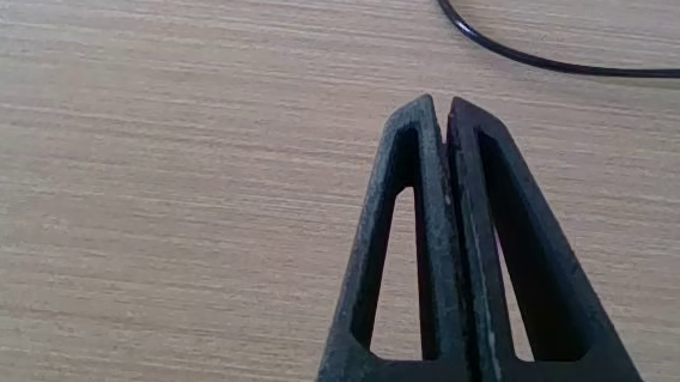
From the camera's point of view, how much farther is pixel (x=516, y=6) than pixel (x=139, y=264) in cm? Answer in JSON.

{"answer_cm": 6.5}

camera to pixel (x=278, y=90) distance pls
Give it in cm. Answer in JSON.

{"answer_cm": 29.7}

What distance separates pixel (x=441, y=5) from the camera in cm? Answer in JSON.

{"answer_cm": 32.0}

Distance of pixel (x=266, y=146) from the lens in cm? Answer in JSON.

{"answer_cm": 28.4}

Find the distance between pixel (x=41, y=329) and the camera. Give it in cm. Answer in JSON.

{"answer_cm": 24.7}

What is the distance between the camera and pixel (x=145, y=147) in cm? Answer in JSON.

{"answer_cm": 28.2}

